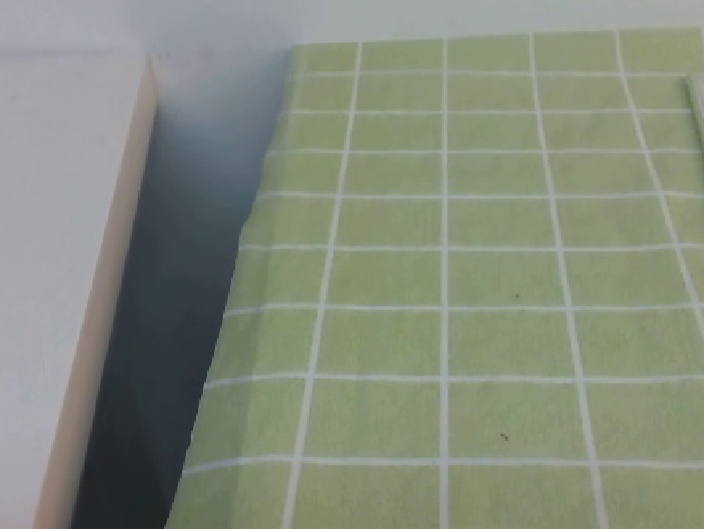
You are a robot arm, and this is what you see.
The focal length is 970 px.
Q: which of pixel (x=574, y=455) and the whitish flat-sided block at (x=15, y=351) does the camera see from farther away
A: The whitish flat-sided block at (x=15, y=351).
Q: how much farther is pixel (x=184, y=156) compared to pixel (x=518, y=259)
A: 247 millimetres.
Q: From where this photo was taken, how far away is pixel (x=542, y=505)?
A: 317 millimetres.
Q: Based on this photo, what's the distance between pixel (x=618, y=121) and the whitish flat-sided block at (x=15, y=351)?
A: 323 millimetres.
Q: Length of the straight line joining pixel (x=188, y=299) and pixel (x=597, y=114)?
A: 366 millimetres.
